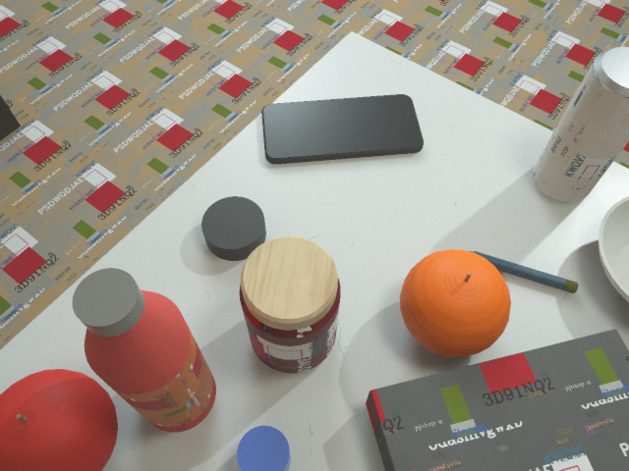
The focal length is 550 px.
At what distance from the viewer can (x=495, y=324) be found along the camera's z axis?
0.37m

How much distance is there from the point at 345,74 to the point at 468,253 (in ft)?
0.89

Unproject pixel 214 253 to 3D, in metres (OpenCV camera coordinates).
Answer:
(-0.083, 0.015, 0.459)

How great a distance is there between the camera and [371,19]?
1.60 m

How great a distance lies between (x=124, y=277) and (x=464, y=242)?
303 millimetres

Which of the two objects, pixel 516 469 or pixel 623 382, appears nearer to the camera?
pixel 516 469

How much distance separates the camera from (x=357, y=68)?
58.0cm

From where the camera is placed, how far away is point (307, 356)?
1.239 feet

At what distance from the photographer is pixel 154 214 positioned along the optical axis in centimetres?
48.2

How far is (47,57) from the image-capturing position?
150.7 cm

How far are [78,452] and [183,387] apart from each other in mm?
73

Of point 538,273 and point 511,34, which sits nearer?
point 538,273

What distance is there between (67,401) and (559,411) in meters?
0.31

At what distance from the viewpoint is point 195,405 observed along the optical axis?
36.0 cm

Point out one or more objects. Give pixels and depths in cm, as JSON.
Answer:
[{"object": "cylinder", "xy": [234, 228], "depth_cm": 45.2}, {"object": "phone", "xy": [340, 129], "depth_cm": 52.4}, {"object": "jar", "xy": [290, 303], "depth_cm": 33.2}, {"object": "can", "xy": [588, 130], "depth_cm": 41.8}]

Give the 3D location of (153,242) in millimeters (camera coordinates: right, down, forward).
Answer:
(-137, 6, 467)

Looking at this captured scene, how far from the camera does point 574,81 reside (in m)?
1.48

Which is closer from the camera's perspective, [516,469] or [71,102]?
[516,469]
